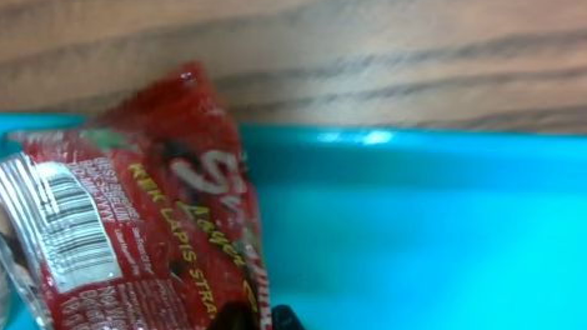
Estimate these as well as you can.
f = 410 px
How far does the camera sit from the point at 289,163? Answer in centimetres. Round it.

11 centimetres from the camera.

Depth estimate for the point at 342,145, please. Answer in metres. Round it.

Roughly 0.11 metres.

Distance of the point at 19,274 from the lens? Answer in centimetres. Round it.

9 centimetres.

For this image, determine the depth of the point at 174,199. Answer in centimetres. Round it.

Its depth is about 10 centimetres.

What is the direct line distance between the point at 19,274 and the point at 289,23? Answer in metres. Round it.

Somewhere around 0.10 metres.

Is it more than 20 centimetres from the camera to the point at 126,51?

no

